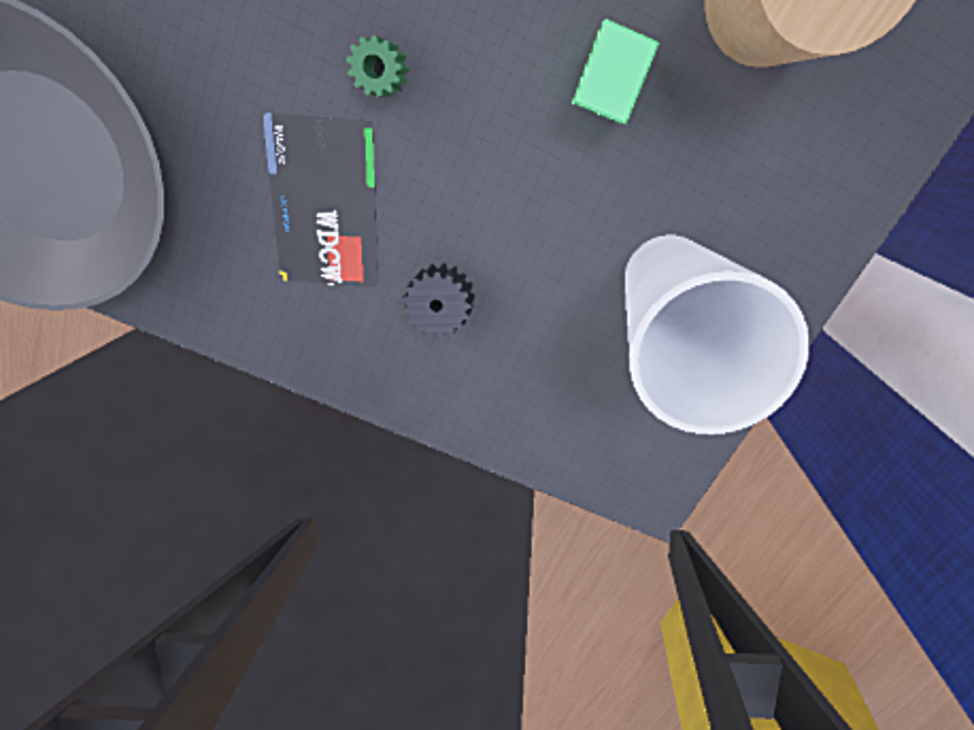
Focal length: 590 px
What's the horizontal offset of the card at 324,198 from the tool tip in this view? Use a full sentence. Lining my fingers up with the card at 324,198 takes a sideways move of 11.1 centimetres to the left.
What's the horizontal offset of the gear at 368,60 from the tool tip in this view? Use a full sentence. Lining my fingers up with the gear at 368,60 takes a sideways move of 7.7 centimetres to the left.
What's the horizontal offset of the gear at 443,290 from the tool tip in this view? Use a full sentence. Lining my fingers up with the gear at 443,290 takes a sideways move of 4.8 centimetres to the left.
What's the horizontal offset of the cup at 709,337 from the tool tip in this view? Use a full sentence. Lining my fingers up with the cup at 709,337 takes a sideways move of 8.6 centimetres to the right.
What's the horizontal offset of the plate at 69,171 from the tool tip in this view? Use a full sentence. Lining my fingers up with the plate at 69,171 takes a sideways move of 23.9 centimetres to the left.
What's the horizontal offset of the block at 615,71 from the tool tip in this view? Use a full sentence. Lining my fingers up with the block at 615,71 takes a sideways move of 3.5 centimetres to the right.
